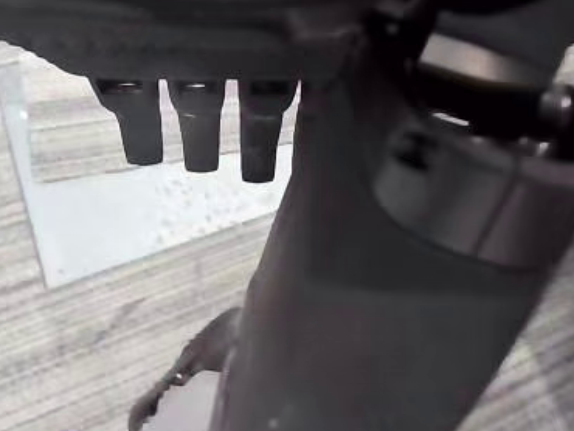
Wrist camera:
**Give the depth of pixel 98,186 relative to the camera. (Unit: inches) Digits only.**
24.0

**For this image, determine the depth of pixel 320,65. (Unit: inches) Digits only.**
2.8

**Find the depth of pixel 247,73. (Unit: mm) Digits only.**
76

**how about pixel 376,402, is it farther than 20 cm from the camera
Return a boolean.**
false

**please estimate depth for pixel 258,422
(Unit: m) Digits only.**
0.082

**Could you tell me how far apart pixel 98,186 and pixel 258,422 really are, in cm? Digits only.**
58.7

